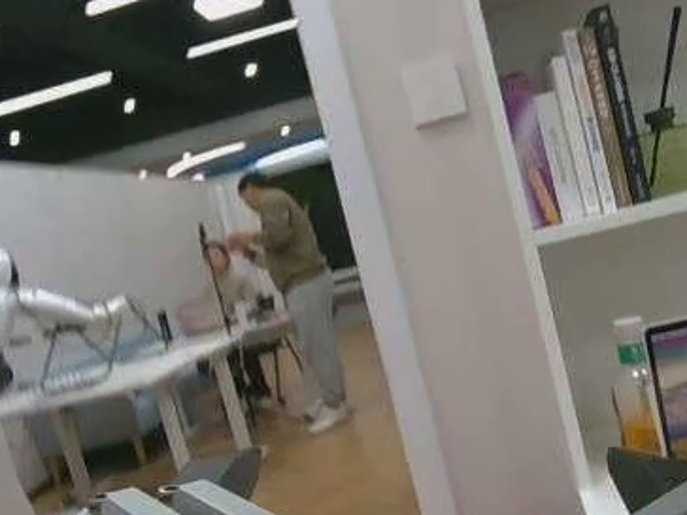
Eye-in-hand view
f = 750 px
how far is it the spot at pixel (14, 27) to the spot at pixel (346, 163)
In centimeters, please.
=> 474.6 cm.
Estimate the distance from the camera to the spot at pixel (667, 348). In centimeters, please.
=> 81.7 cm.
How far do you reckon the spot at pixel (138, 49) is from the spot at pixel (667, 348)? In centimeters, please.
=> 515.8 cm.
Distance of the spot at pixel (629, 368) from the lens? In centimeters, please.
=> 92.3 cm.
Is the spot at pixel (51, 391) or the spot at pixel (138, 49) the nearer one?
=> The spot at pixel (51, 391).
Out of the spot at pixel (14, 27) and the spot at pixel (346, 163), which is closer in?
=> The spot at pixel (346, 163).
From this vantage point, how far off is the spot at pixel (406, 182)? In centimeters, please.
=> 117.8 cm.
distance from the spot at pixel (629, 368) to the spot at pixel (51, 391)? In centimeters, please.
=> 313.4 cm.
